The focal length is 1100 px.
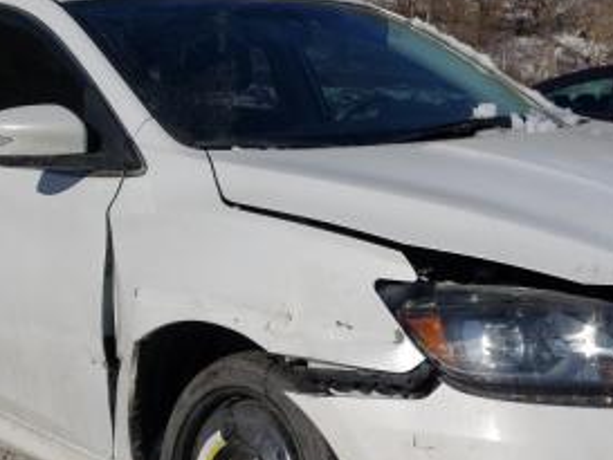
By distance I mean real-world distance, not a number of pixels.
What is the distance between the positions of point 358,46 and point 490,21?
81.6 feet

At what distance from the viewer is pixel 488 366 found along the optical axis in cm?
214

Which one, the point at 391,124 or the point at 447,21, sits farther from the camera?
the point at 447,21

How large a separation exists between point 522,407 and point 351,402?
1.21ft

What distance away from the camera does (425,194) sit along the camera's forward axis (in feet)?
7.95

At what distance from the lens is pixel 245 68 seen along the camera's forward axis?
3.22 meters

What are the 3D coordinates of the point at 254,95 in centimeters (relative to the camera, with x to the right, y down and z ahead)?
(-14, -38, 314)

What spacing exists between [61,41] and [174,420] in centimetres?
119

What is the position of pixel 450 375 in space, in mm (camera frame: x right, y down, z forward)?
(285, 289, 2154)

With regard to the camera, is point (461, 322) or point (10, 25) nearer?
point (461, 322)

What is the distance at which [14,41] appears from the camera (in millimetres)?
3453

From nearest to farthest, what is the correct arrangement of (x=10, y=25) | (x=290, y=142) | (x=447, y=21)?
(x=290, y=142) < (x=10, y=25) < (x=447, y=21)

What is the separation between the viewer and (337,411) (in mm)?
2293

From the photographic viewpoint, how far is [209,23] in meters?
3.39

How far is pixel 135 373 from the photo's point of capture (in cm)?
279

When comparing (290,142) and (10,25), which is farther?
(10,25)

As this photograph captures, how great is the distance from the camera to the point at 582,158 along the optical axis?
286cm

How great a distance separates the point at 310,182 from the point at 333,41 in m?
1.18

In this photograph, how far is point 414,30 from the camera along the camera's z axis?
157 inches

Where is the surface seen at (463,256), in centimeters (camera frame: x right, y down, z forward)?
(32, 6, 224)

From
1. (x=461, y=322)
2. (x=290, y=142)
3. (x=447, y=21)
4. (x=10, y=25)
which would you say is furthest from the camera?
(x=447, y=21)

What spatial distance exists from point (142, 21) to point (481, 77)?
1.20 meters

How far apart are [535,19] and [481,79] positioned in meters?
25.3
